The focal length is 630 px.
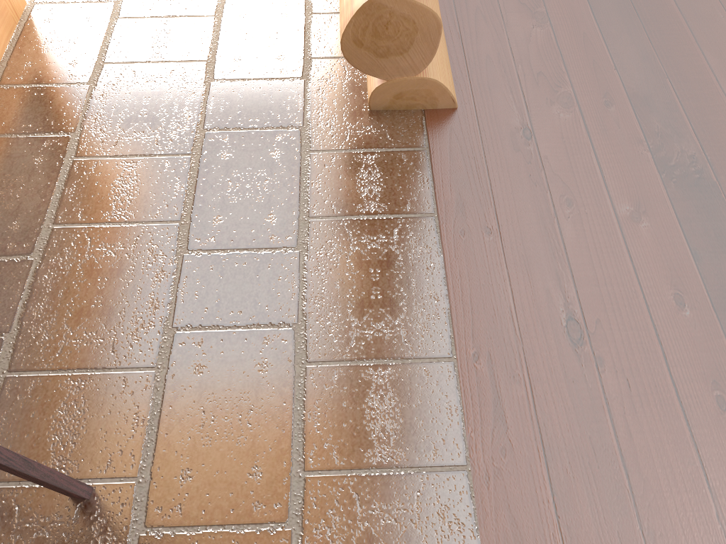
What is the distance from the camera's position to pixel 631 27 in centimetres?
260

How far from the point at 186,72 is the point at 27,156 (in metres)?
0.66

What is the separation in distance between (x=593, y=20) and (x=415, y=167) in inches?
45.4

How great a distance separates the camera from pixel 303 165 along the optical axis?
216cm

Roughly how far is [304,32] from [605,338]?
67.0 inches

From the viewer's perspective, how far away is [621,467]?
5.15ft

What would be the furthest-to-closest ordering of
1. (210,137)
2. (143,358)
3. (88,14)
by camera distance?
1. (88,14)
2. (210,137)
3. (143,358)

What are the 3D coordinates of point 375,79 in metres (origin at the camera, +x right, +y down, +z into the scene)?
(0.04, -0.69, 2.26)

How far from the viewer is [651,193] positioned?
2.08 m

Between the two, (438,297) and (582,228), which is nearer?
(438,297)

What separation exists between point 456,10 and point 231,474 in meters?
2.09

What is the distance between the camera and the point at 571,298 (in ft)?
6.07

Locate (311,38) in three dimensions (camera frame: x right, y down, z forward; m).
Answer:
(-0.21, -0.95, 2.56)

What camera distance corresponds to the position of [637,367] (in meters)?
1.72

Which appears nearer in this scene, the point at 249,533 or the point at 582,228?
the point at 249,533

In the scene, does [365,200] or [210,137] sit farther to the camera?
[210,137]

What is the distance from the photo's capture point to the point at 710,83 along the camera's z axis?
7.86ft

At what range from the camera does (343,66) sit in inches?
96.9

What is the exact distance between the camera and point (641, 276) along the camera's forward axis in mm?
1895

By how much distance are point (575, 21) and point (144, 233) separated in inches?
76.2

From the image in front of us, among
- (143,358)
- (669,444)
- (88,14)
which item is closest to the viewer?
(669,444)

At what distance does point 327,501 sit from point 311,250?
30.0 inches

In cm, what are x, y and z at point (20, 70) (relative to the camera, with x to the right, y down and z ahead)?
(-134, -79, 245)
